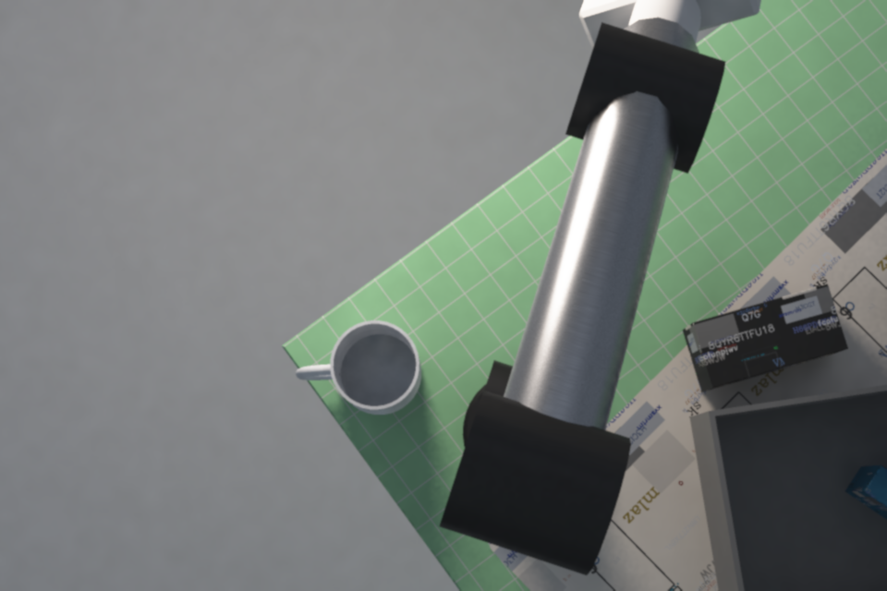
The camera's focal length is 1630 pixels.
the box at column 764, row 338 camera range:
156 centimetres
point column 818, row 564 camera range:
160 centimetres
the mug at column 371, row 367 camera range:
163 centimetres
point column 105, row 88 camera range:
263 centimetres
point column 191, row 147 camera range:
261 centimetres
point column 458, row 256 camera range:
165 centimetres
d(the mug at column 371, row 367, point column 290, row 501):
96 centimetres
